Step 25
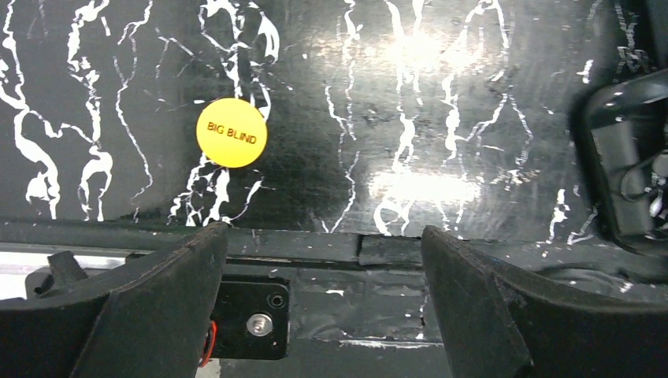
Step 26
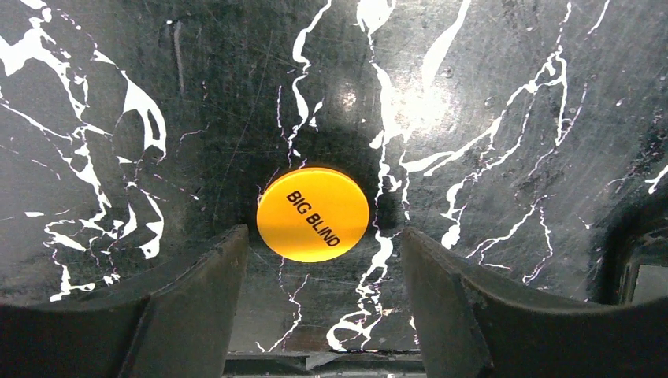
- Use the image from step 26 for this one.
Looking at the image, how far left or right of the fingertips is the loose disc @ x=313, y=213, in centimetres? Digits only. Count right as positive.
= -0.4
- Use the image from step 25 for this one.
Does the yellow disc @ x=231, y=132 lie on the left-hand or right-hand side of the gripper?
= left
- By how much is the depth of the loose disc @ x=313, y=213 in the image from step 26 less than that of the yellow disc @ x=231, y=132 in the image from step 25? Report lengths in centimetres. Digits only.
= 9.4
